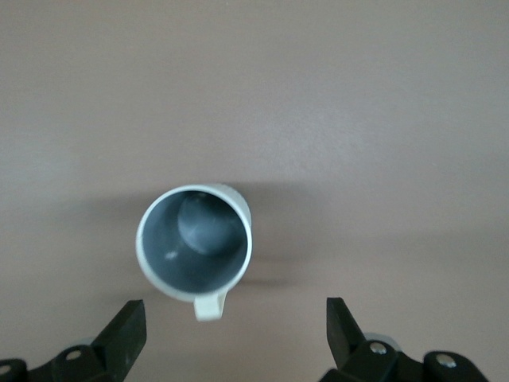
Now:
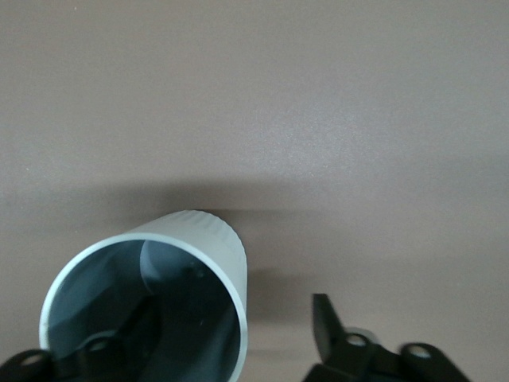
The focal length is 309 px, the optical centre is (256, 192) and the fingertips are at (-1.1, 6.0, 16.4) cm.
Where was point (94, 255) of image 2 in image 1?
[167, 198]
